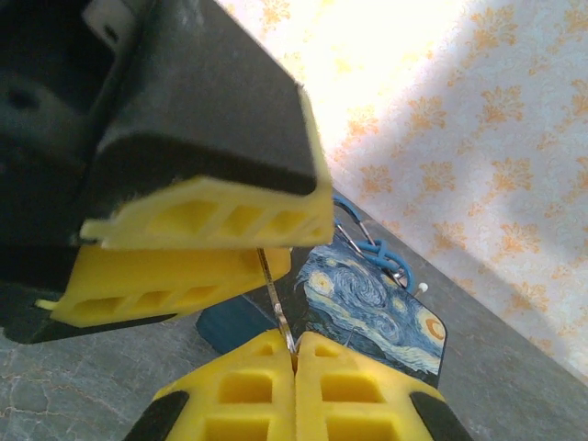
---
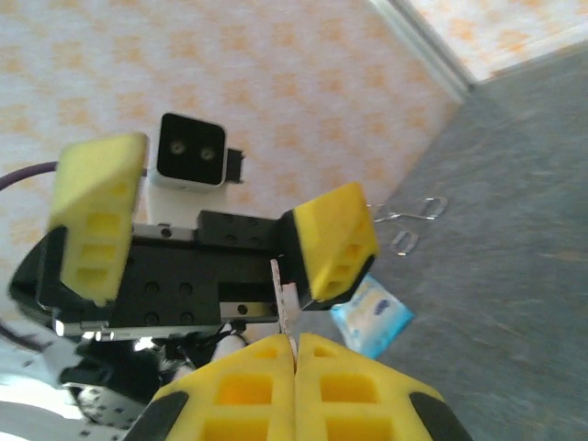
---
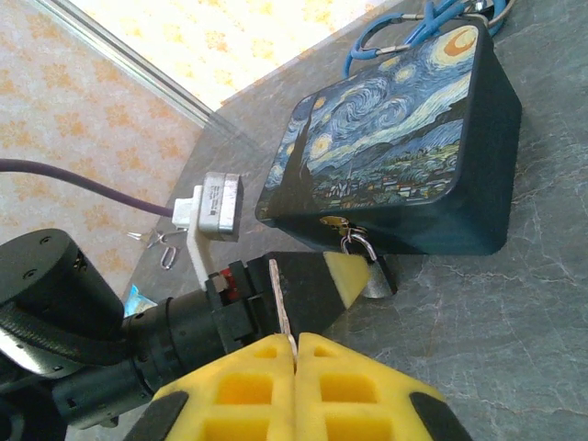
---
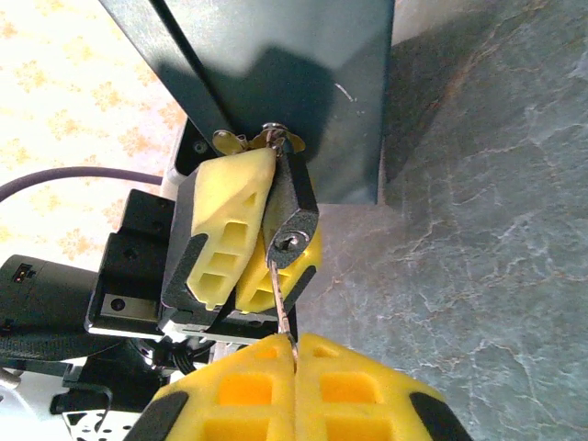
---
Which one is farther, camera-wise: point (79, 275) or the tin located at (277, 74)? My answer is point (79, 275).
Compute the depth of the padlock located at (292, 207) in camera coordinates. I'd estimate 113 millimeters.
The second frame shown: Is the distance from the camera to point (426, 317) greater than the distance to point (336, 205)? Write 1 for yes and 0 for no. 1
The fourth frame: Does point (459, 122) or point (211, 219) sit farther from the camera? Point (459, 122).
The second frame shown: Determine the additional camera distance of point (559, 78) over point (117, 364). About 234 millimeters.
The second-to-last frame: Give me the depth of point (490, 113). 204 millimeters from the camera.
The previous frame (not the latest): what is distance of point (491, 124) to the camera Around 206 millimeters.
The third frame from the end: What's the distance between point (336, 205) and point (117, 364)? Best guess: 205 millimeters.
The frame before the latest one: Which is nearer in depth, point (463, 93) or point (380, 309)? Pretty sure it's point (463, 93).
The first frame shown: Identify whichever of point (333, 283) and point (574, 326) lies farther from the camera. Point (574, 326) is deeper.
